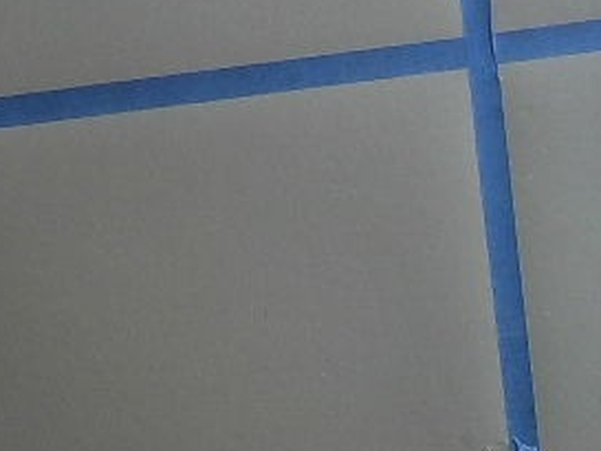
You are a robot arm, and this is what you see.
The spot at (287,419) and the spot at (128,14): distance? In the real scene, the spot at (287,419) and the spot at (128,14) are separated by 142 mm, point to point.
Tell me if the spot at (113,394) is beyond 150 mm from the camera. yes
Estimate the true distance between the spot at (199,265) and the spot at (483,379). Going straight from the spot at (199,265) to the spot at (483,379) covers 102 mm.
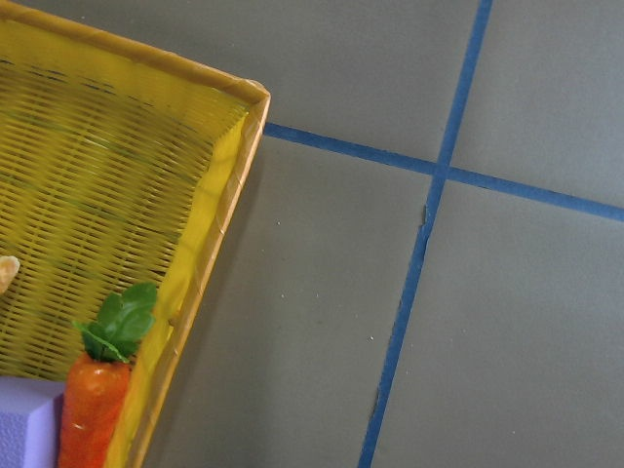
The spot at (516,145) and the spot at (576,370): distance? In the real scene, the spot at (516,145) and the spot at (576,370) are separated by 184 mm, point to point.
Tell me if the spot at (404,145) is beyond 160 mm from the camera. yes
Estimate the true distance between the spot at (266,442) and the spot at (161,188). Going straight from the spot at (266,442) to the spot at (161,188) covers 216 mm.
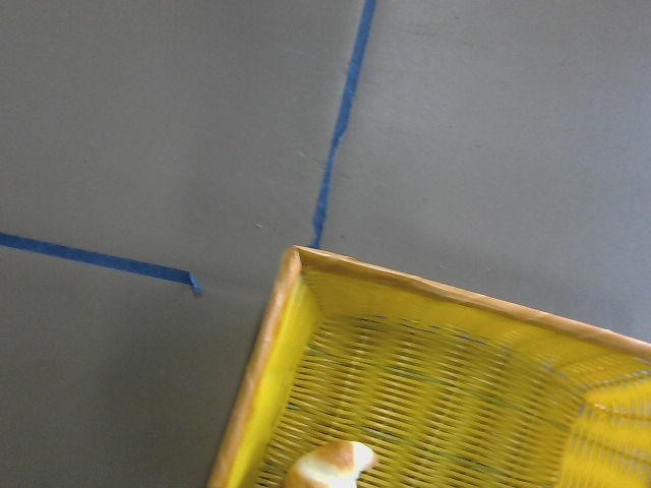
The spot at (529,302) and the spot at (117,421): distance? In the real scene, the spot at (529,302) and the spot at (117,421) are separated by 332 mm, point to point.
Tell me if the spot at (128,296) is beyond 200 mm from the camera. yes
Estimate the true distance between the spot at (473,469) and the spot at (86,260). Going straight from the spot at (473,469) to the spot at (86,260) covers 335 mm.
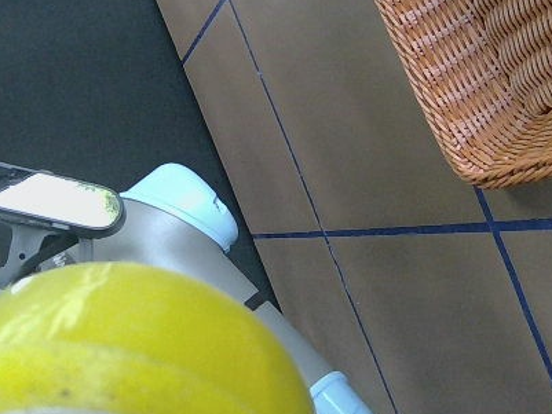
The spot at (65,279) and the spot at (176,392): distance? In the real scene, the spot at (65,279) and the spot at (176,392) are separated by 39 mm, point to point.
Tell me if the spot at (176,392) is beyond 44 mm from the camera. yes
Estimate the true distance between the spot at (167,54) and the spot at (408,410). Going straight from the spot at (167,54) to the spot at (408,410) covers 836 mm.
